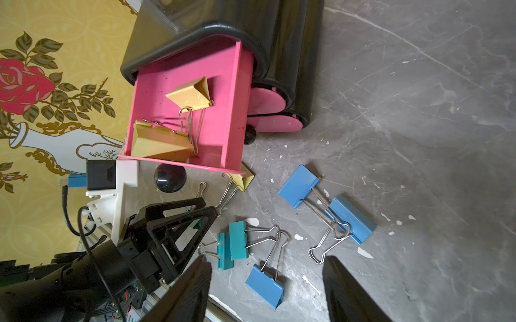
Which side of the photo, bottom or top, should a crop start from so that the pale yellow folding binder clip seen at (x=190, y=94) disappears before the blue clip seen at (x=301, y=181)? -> top
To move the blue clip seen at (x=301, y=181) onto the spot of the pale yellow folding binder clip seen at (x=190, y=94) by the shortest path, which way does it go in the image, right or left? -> left
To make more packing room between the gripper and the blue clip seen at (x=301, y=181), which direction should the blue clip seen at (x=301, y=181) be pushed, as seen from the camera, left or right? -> right
